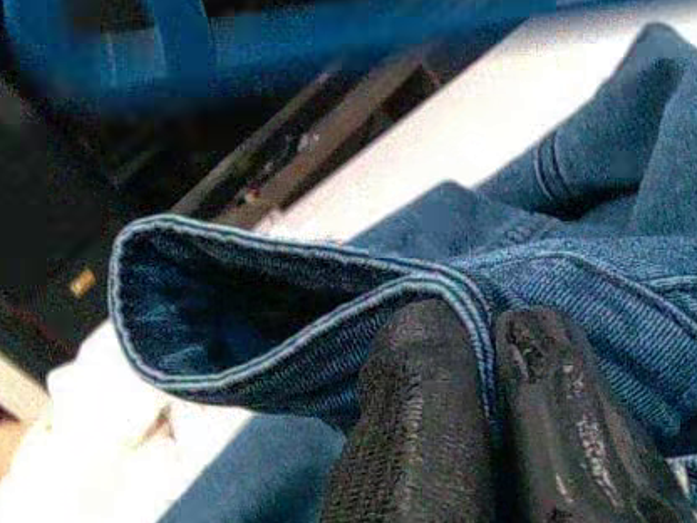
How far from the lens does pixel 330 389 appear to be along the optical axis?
111 millimetres

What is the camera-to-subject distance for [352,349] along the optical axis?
0.106 m

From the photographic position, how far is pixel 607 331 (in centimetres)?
10.6

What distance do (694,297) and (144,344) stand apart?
10.0 cm

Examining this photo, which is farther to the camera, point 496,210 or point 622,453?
point 496,210

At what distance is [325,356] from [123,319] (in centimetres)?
4.3

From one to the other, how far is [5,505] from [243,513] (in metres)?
0.224

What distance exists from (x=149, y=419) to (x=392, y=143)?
41.7 cm

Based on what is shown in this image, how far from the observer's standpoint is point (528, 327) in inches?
3.23

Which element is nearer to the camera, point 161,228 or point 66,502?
point 161,228

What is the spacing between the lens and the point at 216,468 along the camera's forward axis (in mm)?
267

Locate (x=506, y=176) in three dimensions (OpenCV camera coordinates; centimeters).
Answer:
(7.4, -3.9, 31.0)

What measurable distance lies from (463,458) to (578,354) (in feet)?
0.071

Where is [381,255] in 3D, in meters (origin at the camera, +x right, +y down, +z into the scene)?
(0.005, -0.001, 0.106)

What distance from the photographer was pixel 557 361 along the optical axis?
7.4 cm

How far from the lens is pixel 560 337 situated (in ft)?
0.259

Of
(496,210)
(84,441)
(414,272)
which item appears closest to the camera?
(414,272)

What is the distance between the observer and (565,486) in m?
0.059

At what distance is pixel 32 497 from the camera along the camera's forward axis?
0.382 metres

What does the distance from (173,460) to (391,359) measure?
0.303 metres

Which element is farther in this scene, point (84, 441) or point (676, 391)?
point (84, 441)

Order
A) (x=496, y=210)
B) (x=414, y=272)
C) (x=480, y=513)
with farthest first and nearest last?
(x=496, y=210) > (x=414, y=272) > (x=480, y=513)

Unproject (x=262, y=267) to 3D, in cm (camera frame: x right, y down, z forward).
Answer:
(-1.5, 0.1, 12.0)
